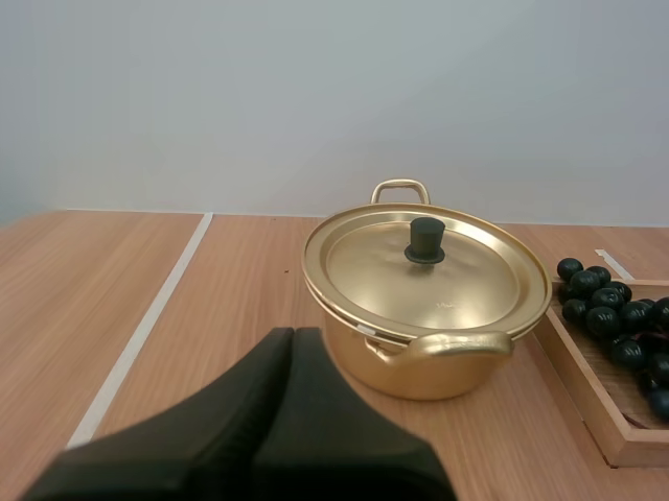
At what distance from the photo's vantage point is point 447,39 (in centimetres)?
39.3

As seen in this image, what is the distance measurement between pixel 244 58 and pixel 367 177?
180mm

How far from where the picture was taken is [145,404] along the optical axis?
0.856ft

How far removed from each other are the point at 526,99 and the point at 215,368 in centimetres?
39.7

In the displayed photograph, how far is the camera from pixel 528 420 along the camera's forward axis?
0.263 m

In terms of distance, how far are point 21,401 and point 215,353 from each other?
0.123 metres

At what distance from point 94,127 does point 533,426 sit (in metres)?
0.499

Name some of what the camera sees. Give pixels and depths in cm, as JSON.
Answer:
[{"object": "pot", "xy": [423, 306], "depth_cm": 24.6}, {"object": "black knob", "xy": [425, 240], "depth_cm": 27.0}]

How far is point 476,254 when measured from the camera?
299 mm

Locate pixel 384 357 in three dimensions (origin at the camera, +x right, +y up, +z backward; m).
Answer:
(0.024, -0.063, -0.235)

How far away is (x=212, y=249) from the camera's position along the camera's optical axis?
426mm

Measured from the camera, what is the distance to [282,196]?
1.592ft

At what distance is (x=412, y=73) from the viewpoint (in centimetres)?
41.1

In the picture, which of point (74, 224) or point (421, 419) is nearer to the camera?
point (421, 419)

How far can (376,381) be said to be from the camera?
26.6cm

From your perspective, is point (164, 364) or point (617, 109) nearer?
point (164, 364)

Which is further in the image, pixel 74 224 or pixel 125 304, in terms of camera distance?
pixel 74 224

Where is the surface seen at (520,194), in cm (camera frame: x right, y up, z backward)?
(21.2, 6.5, -48.3)
